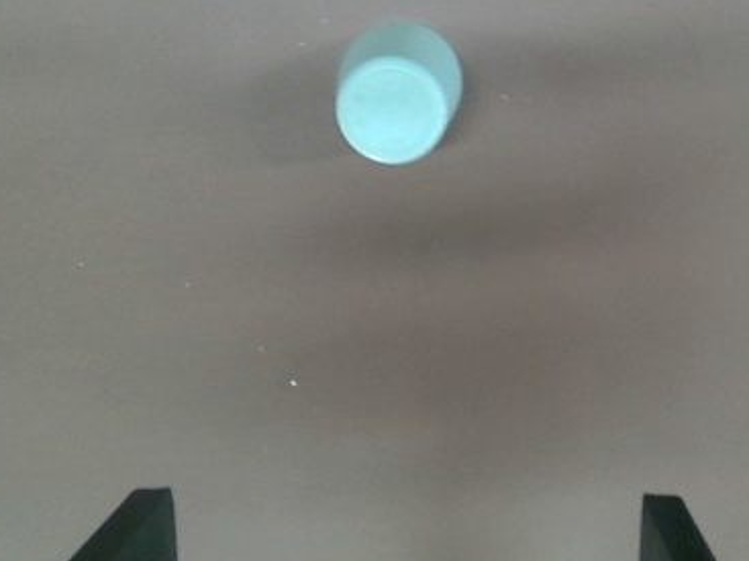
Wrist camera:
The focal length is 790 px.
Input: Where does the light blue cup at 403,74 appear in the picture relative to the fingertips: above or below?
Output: Above
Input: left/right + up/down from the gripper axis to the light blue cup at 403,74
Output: 2.0 cm to the left, then 10.8 cm up
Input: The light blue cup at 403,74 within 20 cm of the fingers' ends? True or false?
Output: False
